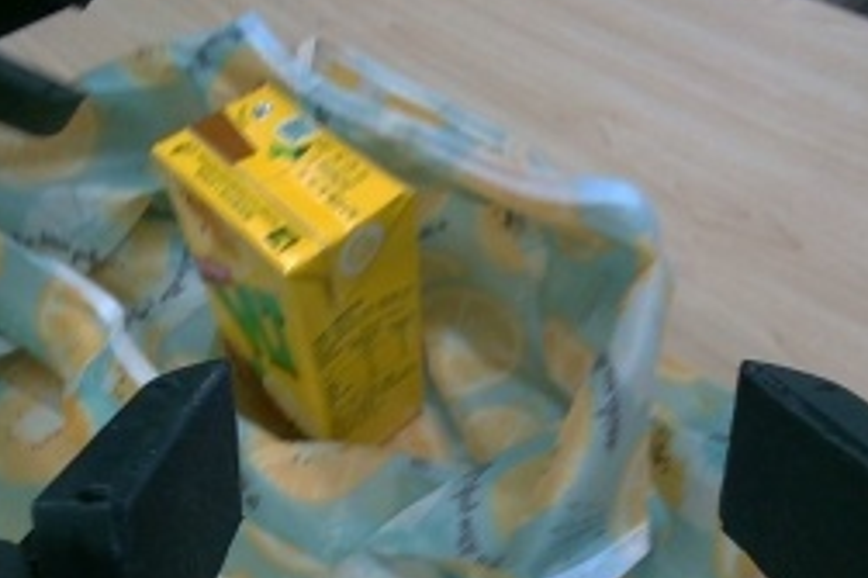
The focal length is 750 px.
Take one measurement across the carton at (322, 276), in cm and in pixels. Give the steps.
True size: about 11.8 cm
Edges: (249, 90), (387, 438)
Size in the image = sqrt((387 - 249)^2 + (438 - 90)^2) = 374 px
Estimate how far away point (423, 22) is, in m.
0.43
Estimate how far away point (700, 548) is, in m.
0.22
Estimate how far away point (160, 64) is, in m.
0.26
